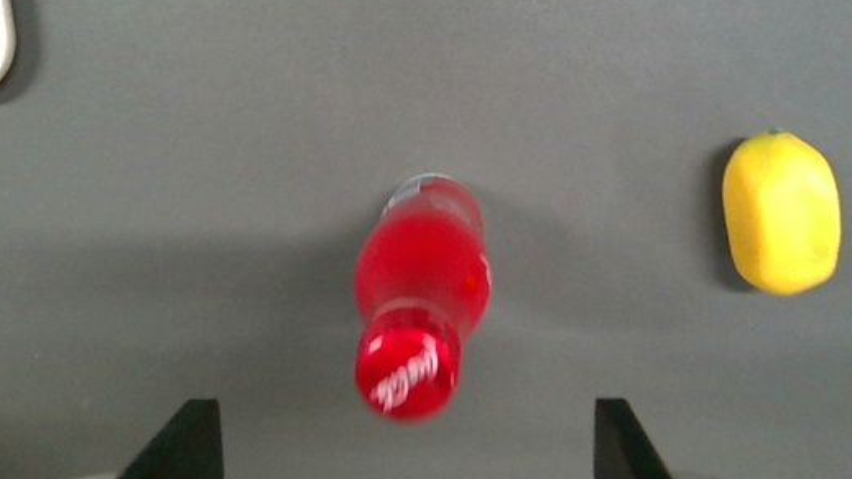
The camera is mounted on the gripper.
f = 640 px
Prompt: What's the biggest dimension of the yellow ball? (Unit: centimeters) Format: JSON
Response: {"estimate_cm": 8.1}

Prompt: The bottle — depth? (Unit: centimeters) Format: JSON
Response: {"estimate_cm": 19.5}

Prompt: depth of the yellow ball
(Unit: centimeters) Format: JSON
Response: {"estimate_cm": 29.7}

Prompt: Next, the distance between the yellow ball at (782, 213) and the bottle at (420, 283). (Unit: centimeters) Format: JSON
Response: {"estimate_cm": 19.6}

